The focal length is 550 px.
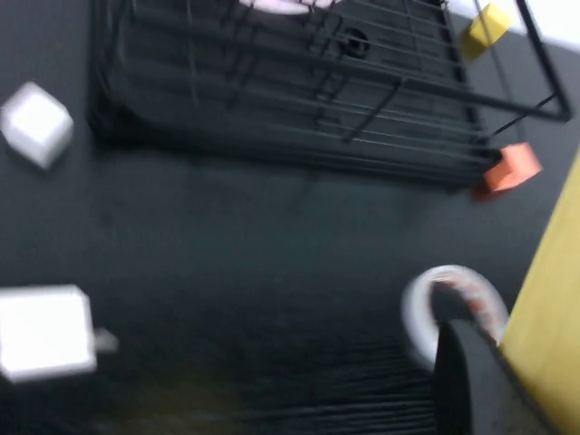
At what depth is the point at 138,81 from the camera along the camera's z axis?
1.561 ft

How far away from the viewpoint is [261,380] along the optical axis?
43.5 cm

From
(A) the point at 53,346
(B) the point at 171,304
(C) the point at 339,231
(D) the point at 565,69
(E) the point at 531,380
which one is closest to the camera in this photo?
(E) the point at 531,380

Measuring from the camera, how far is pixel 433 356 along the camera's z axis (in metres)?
0.506

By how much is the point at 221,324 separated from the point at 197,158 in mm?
156

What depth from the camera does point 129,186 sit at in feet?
1.507

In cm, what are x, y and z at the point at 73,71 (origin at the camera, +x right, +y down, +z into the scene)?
(-18.5, -13.4, 48.1)

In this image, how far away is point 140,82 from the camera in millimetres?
477

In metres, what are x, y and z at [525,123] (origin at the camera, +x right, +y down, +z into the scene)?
(0.318, -0.135, 0.735)

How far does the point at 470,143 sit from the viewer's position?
65.2 cm

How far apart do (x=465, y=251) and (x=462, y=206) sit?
5.8cm

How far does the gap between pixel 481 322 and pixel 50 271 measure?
0.397 m

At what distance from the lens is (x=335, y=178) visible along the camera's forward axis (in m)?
0.557

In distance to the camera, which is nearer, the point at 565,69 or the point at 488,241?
the point at 488,241

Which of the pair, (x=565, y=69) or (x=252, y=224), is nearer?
(x=252, y=224)

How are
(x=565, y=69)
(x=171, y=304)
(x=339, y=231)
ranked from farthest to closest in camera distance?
(x=565, y=69) > (x=339, y=231) > (x=171, y=304)

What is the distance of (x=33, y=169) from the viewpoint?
1.414 feet

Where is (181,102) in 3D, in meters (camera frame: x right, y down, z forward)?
(-0.094, -0.109, 0.491)

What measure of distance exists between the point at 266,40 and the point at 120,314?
1.075 ft

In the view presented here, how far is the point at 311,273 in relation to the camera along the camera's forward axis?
0.498 m

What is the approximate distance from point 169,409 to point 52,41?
329mm

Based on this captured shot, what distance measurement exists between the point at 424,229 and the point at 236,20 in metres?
0.294
